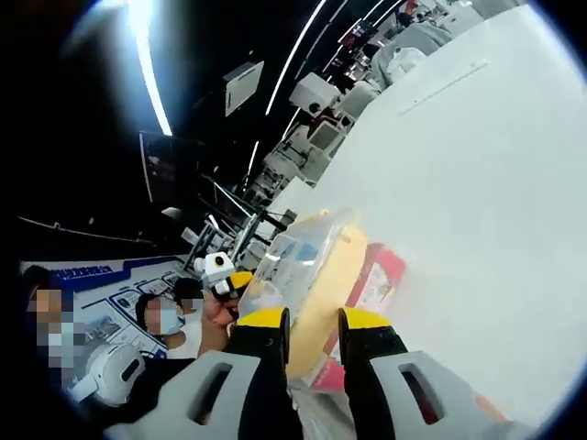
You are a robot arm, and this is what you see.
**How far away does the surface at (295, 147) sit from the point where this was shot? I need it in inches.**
196.2 inches from the camera.

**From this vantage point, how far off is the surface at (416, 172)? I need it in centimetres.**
Estimated at 24.7 centimetres.

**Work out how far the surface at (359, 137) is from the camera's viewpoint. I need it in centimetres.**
Roughly 66.4 centimetres.

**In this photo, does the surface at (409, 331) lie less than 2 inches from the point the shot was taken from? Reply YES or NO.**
NO

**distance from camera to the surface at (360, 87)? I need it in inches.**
It's 70.5 inches away.

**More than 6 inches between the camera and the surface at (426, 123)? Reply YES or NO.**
YES

